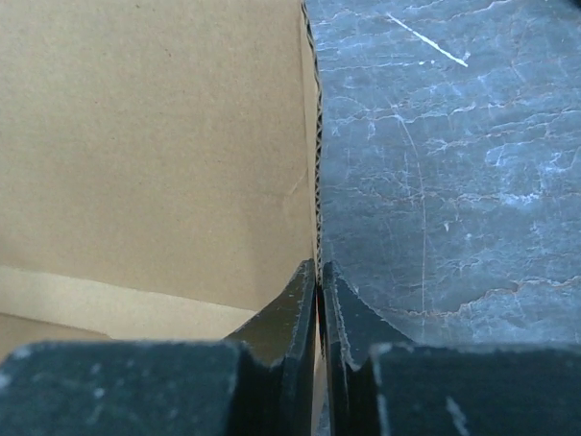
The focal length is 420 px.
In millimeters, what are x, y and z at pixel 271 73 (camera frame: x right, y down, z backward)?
(-5, -39, -114)

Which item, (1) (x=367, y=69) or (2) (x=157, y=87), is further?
(1) (x=367, y=69)

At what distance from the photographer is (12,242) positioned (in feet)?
0.658

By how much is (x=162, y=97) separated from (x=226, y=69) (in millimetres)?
24

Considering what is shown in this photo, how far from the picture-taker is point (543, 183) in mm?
208

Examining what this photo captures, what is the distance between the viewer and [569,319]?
17.9 centimetres

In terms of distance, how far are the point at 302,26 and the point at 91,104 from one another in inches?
2.94

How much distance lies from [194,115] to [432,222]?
0.135 metres

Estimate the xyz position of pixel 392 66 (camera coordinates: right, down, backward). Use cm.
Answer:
(6.5, -9.5, -25.8)

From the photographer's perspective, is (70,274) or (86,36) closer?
(86,36)

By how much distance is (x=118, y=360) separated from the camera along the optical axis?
0.034 metres

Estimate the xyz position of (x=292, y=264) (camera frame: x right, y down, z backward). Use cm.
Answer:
(0.1, 1.8, -16.2)

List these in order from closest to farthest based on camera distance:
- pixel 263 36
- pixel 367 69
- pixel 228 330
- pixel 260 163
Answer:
1. pixel 263 36
2. pixel 260 163
3. pixel 228 330
4. pixel 367 69

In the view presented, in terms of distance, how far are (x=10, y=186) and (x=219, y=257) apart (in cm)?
8.8

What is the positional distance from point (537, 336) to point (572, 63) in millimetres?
168

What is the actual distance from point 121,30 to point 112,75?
0.015 m

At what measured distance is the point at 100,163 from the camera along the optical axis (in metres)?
0.153

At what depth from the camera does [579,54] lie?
9.38 inches

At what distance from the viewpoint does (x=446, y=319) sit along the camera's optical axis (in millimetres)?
188

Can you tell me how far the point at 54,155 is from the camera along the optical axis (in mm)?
156

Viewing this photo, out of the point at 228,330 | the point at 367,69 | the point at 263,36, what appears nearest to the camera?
the point at 263,36

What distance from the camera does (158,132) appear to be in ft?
0.449

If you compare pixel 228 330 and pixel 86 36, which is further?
pixel 228 330
